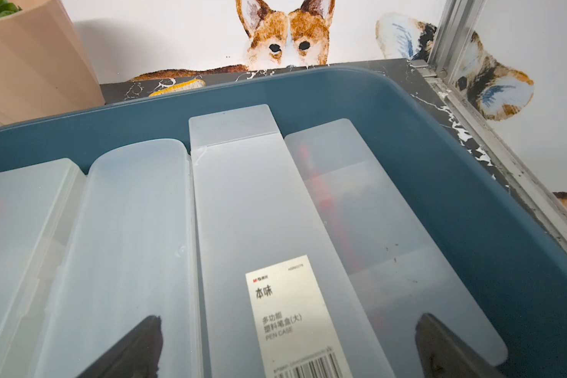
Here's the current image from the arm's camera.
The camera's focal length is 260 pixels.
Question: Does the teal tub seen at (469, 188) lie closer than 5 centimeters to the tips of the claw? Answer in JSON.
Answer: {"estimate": false}

